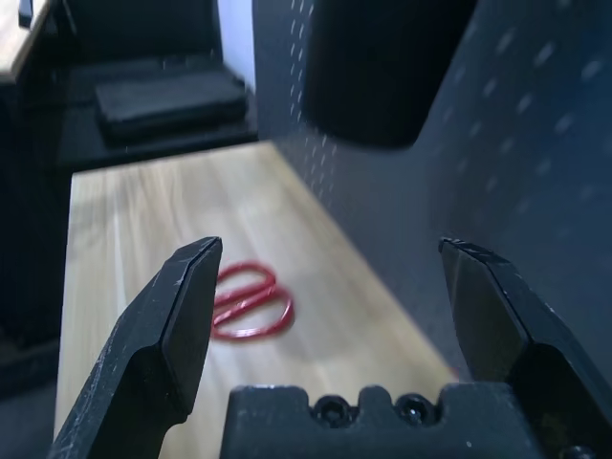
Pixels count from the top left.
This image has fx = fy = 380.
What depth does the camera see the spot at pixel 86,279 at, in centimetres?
36.7cm
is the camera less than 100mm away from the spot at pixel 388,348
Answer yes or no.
no
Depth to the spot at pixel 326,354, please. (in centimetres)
31.6cm
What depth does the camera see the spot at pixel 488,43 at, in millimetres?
207mm
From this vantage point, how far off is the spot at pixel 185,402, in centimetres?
9.2cm
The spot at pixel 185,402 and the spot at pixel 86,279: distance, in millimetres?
331mm
